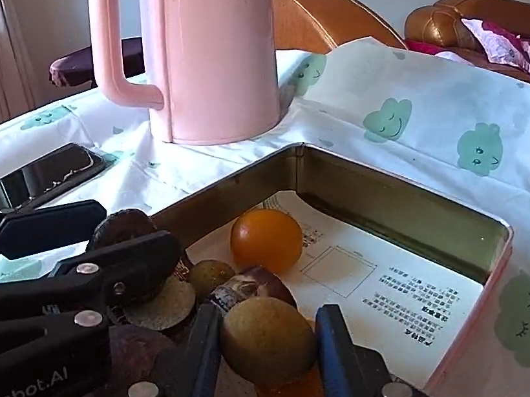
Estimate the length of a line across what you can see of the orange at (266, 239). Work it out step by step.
Physical size ≈ 3.9 cm
Opposite edges: (230, 232), (302, 247)
Size in the image = √((302 - 230)² + (247 - 232)²) = 74 px
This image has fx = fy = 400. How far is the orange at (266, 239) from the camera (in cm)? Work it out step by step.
Depth = focal length · physical size / size in the image = 400 · 3.9 / 74 = 21.1 cm
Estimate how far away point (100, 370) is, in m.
0.083
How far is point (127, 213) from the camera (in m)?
0.168
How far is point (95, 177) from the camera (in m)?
0.324
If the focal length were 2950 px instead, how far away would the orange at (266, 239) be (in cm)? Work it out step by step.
Depth = focal length · physical size / size in the image = 2950 · 3.9 / 74 = 155.5 cm
